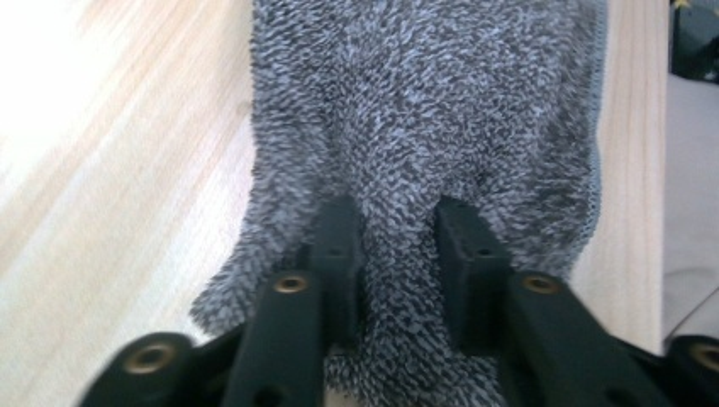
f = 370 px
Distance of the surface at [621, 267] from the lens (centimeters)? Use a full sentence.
The surface at [621, 267] lies at roughly 12.3 centimeters from the camera.

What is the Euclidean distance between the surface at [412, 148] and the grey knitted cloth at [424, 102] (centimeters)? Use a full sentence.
The direct distance between the surface at [412, 148] and the grey knitted cloth at [424, 102] works out to 1.6 centimeters.

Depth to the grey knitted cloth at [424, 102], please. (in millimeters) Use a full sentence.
The grey knitted cloth at [424, 102] is at a depth of 106 millimeters.

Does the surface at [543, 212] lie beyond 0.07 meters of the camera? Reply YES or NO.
YES

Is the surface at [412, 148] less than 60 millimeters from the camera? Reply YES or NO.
NO

